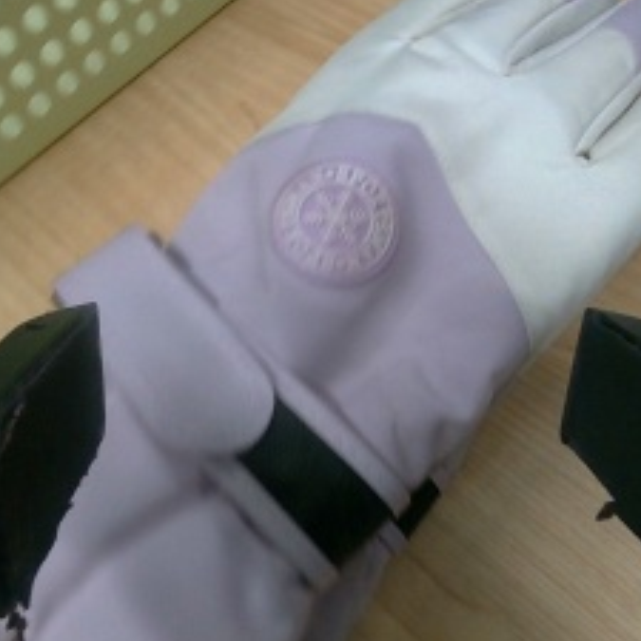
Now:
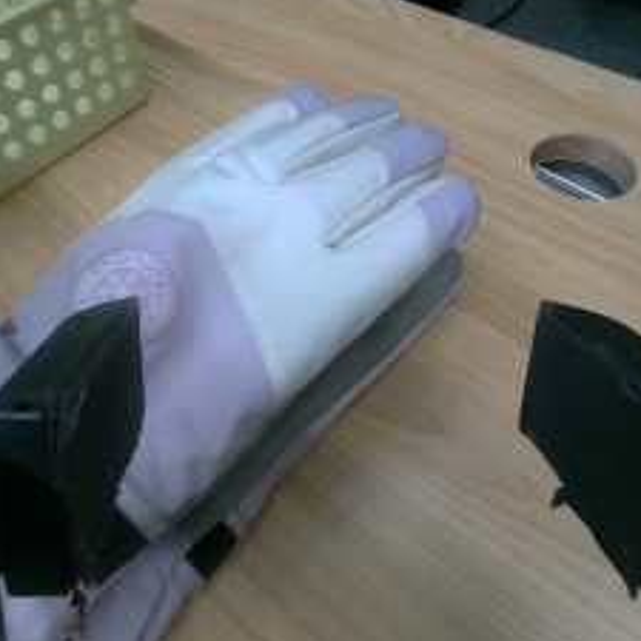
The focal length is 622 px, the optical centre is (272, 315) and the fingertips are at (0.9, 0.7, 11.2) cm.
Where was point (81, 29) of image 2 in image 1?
out of view
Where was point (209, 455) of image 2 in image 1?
[458, 418]
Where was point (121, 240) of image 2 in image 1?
[318, 150]
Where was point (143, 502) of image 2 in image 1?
[389, 474]
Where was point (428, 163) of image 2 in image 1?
out of view
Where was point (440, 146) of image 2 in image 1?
out of view
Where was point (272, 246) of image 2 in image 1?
[507, 155]
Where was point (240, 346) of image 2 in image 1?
[480, 281]
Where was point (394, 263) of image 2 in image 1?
out of view
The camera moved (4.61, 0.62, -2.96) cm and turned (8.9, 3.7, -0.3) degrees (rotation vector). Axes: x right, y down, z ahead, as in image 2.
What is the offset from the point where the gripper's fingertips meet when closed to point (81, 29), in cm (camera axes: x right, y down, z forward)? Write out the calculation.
Same point in image 1: out of view, so can't triangulate
Depth by eye ≈ 29.7 cm
Right of the camera ≈ -9.2 cm
Down from the camera ≈ -13.8 cm
From the fingertips = (right, down, depth) - fingertips = (-9.2, -13.8, 29.7) - (0.9, 0.7, 11.2) = (-10.1, -14.5, 18.5) cm
Would the fingertips close on that exact spot? no
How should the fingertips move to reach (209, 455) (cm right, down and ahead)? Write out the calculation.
Same point in image 1: (458, 418)
Lens distortion: small
Without the rotation = (458, 418) rotated by (-8.9, -3.7, 0.3) degrees = (420, 519)
Parallax in x = 420 - 209 = 211 px
Pixels from centre = 420 - 272 = 148 px
Depth = (focal length × move right - pixels from centre × move ahead) / parallax = (622 × 4.61 - 148 × (-2.96)) / 211 = (2867.42 - (-438.08)) / 211 = 3305.5 / 211 = 15.7 cm
Right of the camera = (x - centre x) × depth / focal length = (209 - 272) × 15.7 / 622 = -1.6 cm
Down from the camera = (y - centre y) × depth / focal length = (455 - 315) × 15.7 / 622 = 3.5 cm
From the fingertips = (right, down, depth) - fingertips = (-1.6, 3.5, 15.7) - (0.9, 0.7, 11.2) = (-2.5, 2.8, 4.5) cm
Would the fingertips close on that exact spot? no
